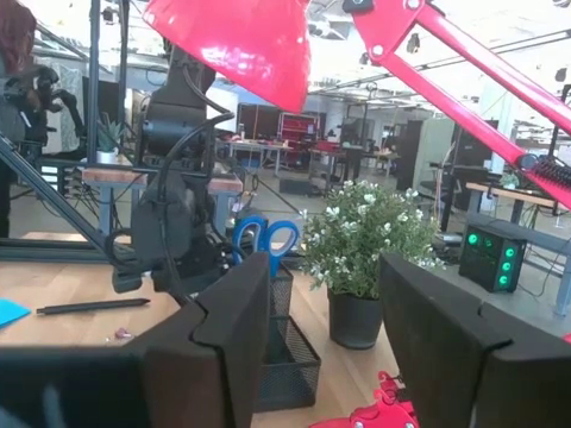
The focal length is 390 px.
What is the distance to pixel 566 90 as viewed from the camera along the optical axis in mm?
3829

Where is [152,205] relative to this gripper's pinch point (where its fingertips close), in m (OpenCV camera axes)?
(-0.136, -0.026, 0.256)

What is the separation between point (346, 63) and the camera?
14.504ft

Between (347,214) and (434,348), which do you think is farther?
(347,214)

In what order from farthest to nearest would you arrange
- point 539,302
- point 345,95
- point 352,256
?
1. point 345,95
2. point 539,302
3. point 352,256

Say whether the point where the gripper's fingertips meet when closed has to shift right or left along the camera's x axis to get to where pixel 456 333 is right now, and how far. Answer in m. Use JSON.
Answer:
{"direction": "right", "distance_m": 0.018}

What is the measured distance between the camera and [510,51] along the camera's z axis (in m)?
4.054

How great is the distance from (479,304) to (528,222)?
4196mm

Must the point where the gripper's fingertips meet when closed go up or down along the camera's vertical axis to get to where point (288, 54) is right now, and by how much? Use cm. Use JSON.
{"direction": "up", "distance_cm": 12.4}

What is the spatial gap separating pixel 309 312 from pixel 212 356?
0.584m

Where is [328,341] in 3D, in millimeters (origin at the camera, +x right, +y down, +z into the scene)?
(60, 177, 539)

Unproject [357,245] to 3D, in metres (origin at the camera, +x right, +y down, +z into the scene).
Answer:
(0.086, 0.037, 0.464)

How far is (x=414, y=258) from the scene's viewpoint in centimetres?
45.8

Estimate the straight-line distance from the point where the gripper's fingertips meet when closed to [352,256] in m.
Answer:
0.361

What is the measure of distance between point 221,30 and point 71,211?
596mm

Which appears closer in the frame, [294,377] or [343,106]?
[294,377]

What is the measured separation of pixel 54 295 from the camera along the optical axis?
588 mm

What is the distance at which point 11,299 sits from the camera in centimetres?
56.2

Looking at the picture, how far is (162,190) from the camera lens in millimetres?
364

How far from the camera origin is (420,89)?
9.60 inches

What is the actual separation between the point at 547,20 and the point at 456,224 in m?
2.222

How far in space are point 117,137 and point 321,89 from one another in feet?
9.353

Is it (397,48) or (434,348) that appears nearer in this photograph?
(434,348)

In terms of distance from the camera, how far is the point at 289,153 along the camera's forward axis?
456.7 centimetres

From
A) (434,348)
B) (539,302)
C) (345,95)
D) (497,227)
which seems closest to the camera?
(434,348)

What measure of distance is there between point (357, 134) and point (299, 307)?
4.103m

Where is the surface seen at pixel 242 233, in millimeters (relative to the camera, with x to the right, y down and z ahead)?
(-49, 22, 442)
